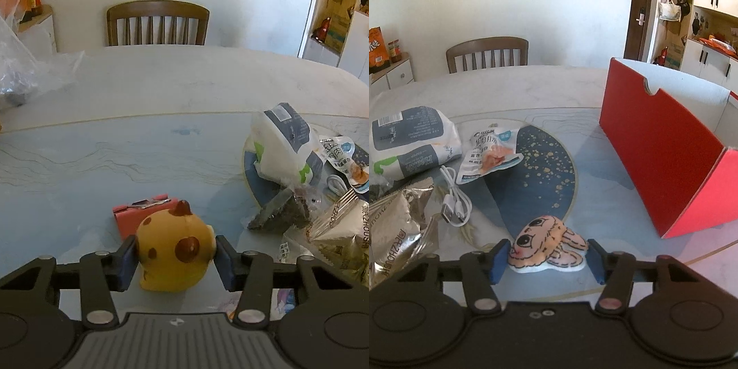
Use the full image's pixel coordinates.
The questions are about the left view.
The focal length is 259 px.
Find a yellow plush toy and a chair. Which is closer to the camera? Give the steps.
Yellow plush toy: at (175, 246), depth: about 12.0 cm
Chair: at (158, 24), depth: about 103.9 cm
Depths: 12.0 < 103.9
Closer: yellow plush toy
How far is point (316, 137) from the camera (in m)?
0.286
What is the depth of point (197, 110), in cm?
35.4
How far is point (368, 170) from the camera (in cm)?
27.2
